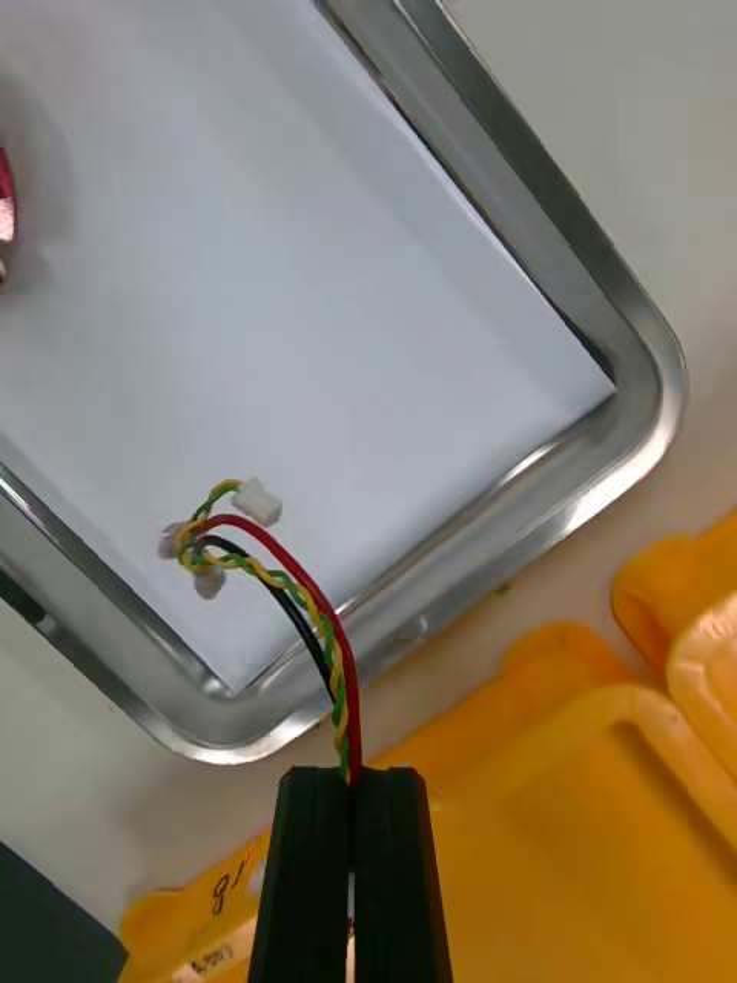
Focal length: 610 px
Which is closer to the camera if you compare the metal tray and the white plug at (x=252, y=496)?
The metal tray is in front.
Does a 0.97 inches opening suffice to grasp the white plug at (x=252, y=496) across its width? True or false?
True.
